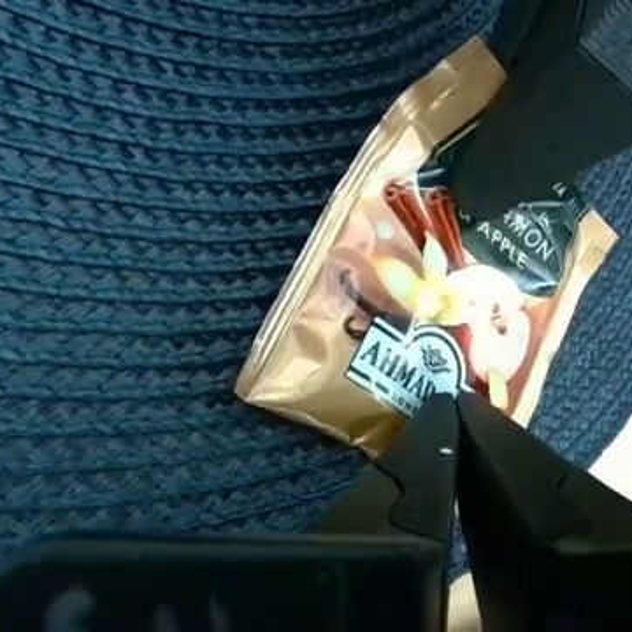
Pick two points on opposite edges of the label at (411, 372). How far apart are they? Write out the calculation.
True size ≈ 1.6 cm
Edge pixels: (393, 406), (437, 326)
Apparent size = √((437 − 393)² + (406 − 326)²) = 91 px
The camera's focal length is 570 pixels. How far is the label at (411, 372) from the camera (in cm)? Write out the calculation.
Depth = focal length × true size ÷ apparent size = 570 × 1.6 ÷ 91 = 10.0 cm
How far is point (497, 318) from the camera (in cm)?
10.3
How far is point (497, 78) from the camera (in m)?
0.096
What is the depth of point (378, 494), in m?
0.066
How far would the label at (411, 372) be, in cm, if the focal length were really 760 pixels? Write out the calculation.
Depth = focal length × true size ÷ apparent size = 760 × 1.6 ÷ 91 = 13.4 cm
